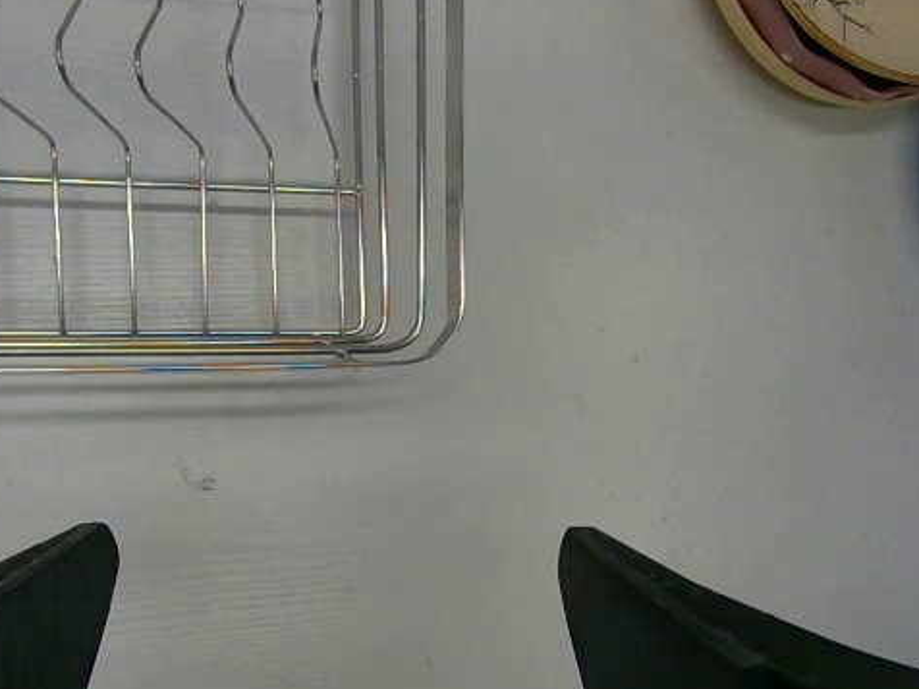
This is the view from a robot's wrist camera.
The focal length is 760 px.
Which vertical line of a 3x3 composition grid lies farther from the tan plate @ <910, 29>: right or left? left
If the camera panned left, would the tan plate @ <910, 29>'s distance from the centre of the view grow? yes
